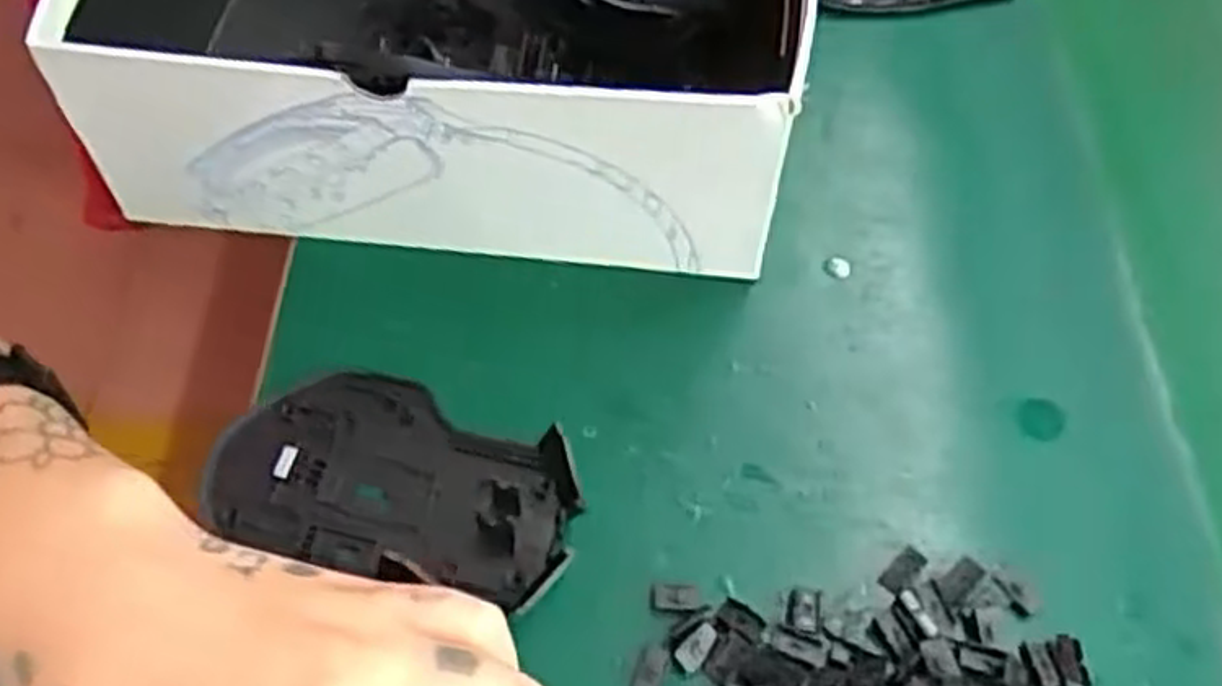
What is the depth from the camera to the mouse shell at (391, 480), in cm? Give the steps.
Edge pixels: (207, 461), (570, 553)
True span parallel to the image plane ≈ 11.7 cm
Apparent span = sqrt((570 - 207)^2 + (553 - 461)^2) = 374 px
Focal length ≈ 1080 px
Distance = focal length * true span / apparent span = 1080 * 11.7 / 374 = 33.8 cm
